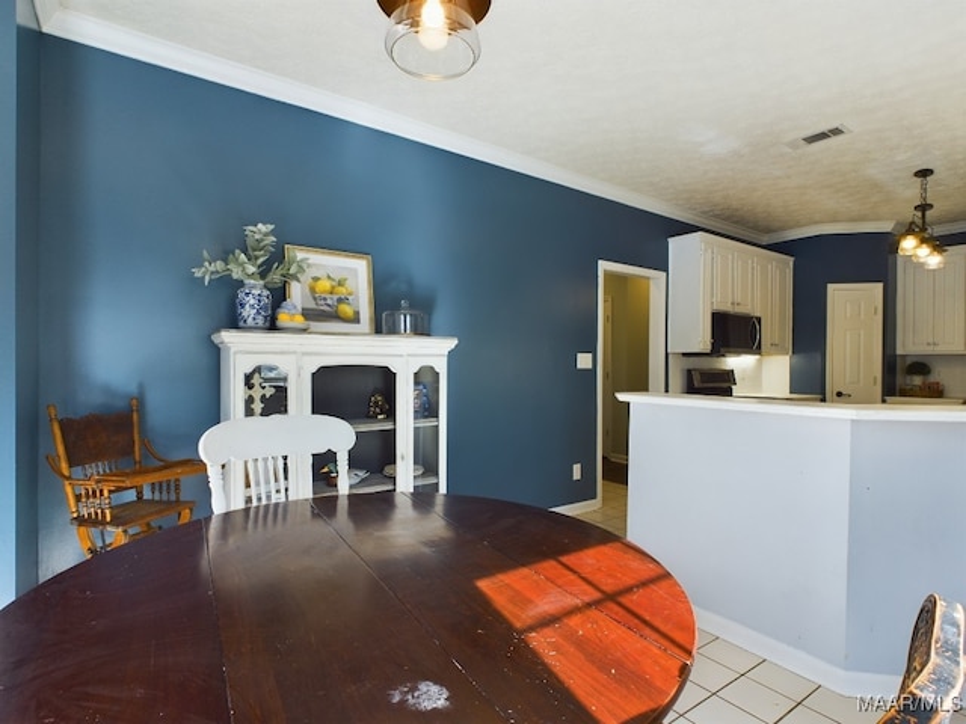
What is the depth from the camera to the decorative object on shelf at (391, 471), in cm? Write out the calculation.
Edges: (381, 471), (425, 471)
Real size across the view: about 23.0 cm
Size in the image = 425 - 381 = 44 px
Focal length: about 510 px
Depth = focal length * real size / size in the image = 510 * 23.0 / 44 = 266.6 cm
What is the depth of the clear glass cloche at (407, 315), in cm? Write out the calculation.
Edges: (381, 318), (428, 318)
Real size across the view: about 26.8 cm
Size in the image = 428 - 381 = 47 px
Depth = focal length * real size / size in the image = 510 * 26.8 / 47 = 290.8 cm
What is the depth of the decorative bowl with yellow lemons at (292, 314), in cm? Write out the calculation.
Edges: (275, 323), (308, 323)
Real size across the view: about 16.3 cm
Size in the image = 308 - 275 = 33 px
Depth = focal length * real size / size in the image = 510 * 16.3 / 33 = 251.9 cm
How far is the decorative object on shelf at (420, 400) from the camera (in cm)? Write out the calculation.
Edges: (421, 382), (422, 417)
Real size across the view: about 19.6 cm
Size in the image = sqrt((422 - 421)^2 + (417 - 382)^2) = 35 px
Depth = focal length * real size / size in the image = 510 * 19.6 / 35 = 285.6 cm
